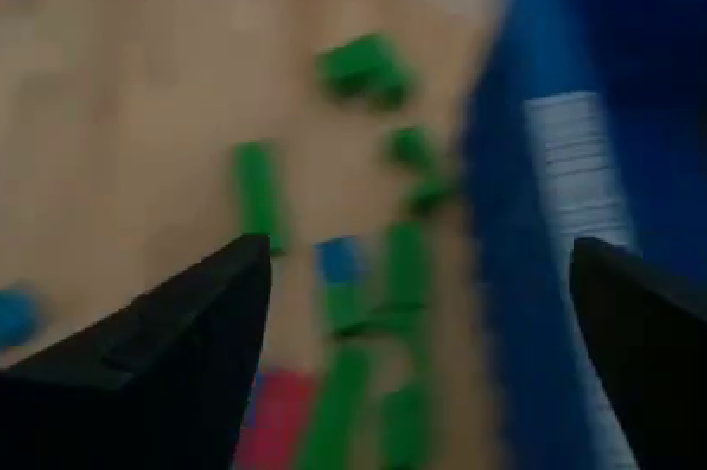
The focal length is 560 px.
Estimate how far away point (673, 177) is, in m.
0.43
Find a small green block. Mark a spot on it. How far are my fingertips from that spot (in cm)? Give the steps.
Where the fingertips would meet: pixel (425, 256), depth ≈ 10.9 cm
Small green block: pixel (407, 412), depth ≈ 35.3 cm
Ahead = object depth − fingertip depth = 35.3 − 10.9 = 24.4 cm
Right of the fingertips ≈ 1.2 cm
Down from the fingertips ≈ 14.0 cm
Total distance = √(ahead² + right² + down²) = √(24.4² + 1.2² + 14.0²) = 28.2 cm
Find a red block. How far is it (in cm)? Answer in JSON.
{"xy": [280, 444], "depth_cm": 33.7}
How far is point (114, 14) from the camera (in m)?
0.50
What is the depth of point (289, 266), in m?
0.41
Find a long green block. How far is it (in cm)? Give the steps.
Position in the image: (256, 178)
Opposite edges: (238, 202), (281, 195)
Size in pixels = √((281 − 238)² + (202 − 195)²) = 44 px
Physical size ≈ 3.2 cm
Depth = focal length × physical size ÷ size in pixels = 560 × 3.2 ÷ 44 = 40.7 cm
